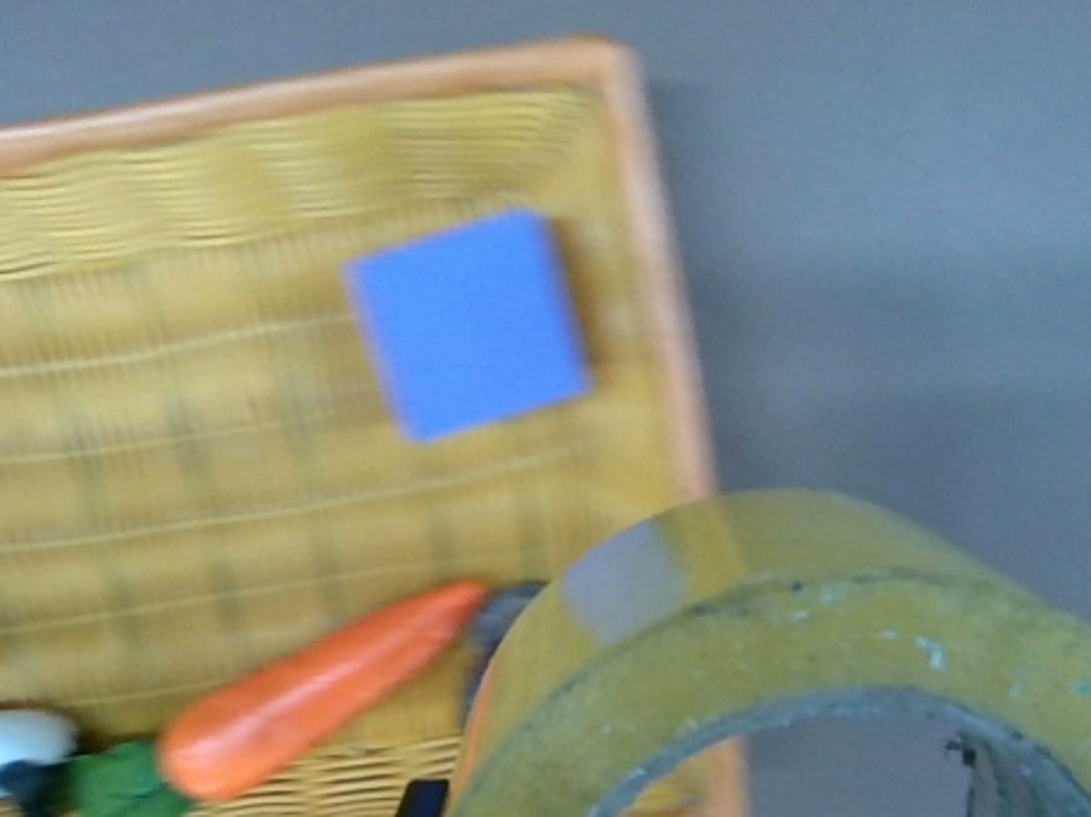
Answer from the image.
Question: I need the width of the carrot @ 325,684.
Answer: 35 millimetres

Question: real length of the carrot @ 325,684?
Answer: 144 millimetres

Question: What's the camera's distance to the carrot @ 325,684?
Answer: 360 millimetres

